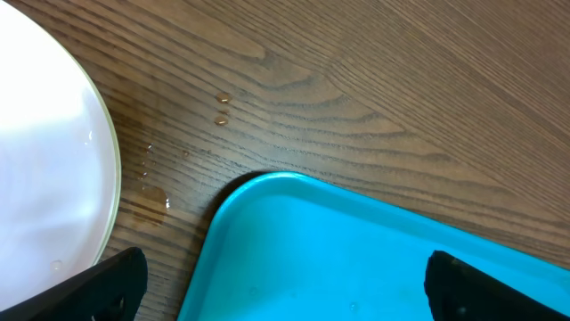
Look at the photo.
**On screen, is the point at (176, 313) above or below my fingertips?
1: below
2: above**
1

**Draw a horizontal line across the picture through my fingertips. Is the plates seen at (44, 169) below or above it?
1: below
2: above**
2

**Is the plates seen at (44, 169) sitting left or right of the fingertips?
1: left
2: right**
1

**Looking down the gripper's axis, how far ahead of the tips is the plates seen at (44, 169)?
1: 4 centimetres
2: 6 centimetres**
2

